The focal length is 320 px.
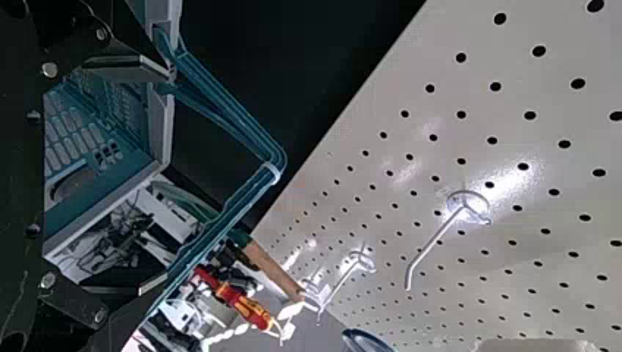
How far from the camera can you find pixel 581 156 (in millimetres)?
202

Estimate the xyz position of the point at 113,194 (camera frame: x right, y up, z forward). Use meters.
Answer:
(-0.192, -0.019, 0.307)

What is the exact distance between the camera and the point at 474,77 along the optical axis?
0.675 ft

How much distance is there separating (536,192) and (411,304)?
0.807ft

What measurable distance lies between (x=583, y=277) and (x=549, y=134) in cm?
14.2

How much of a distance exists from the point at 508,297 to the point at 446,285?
6.0cm

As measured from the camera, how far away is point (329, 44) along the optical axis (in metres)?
0.270

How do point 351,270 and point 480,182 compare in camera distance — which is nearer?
point 480,182

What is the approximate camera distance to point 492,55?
193 millimetres

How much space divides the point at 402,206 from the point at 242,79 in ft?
0.719

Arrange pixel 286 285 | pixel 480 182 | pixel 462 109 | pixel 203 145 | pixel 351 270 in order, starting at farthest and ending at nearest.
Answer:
pixel 203 145, pixel 351 270, pixel 286 285, pixel 480 182, pixel 462 109

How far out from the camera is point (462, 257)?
314mm

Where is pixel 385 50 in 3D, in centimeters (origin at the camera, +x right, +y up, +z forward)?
(5.7, 9.7, 24.6)

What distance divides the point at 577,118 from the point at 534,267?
14.9cm

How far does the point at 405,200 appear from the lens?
305mm

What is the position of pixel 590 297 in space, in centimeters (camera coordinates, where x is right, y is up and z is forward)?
(23.6, -10.4, 26.7)

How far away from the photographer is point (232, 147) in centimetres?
45.7

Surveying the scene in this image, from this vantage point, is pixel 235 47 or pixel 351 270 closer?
pixel 235 47

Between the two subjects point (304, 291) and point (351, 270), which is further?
point (351, 270)

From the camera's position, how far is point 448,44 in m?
0.202

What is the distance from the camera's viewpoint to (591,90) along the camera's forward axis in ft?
0.586

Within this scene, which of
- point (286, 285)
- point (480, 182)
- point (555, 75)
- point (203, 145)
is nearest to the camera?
point (555, 75)

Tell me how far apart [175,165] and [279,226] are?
0.258 metres
